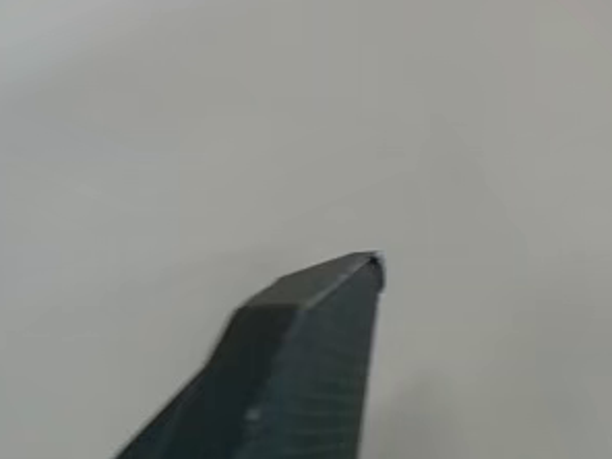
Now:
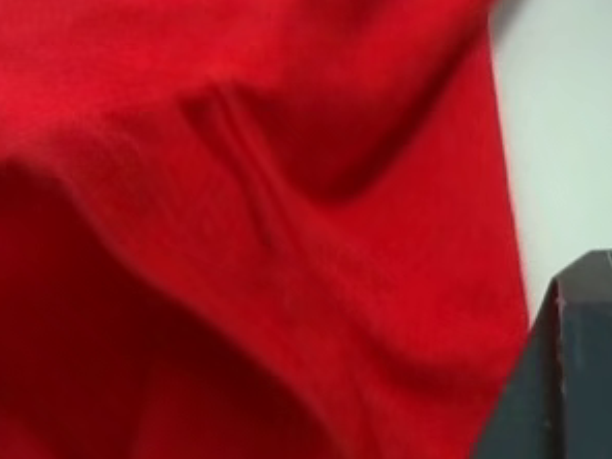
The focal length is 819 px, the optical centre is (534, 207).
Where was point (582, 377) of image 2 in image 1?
on the gripper
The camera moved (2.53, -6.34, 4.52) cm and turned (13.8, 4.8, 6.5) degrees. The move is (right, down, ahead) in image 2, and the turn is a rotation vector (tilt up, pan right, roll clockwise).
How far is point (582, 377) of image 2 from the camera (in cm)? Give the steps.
In image 1: it moves with the camera, so can't triangulate
Depth ~ 6.8 cm
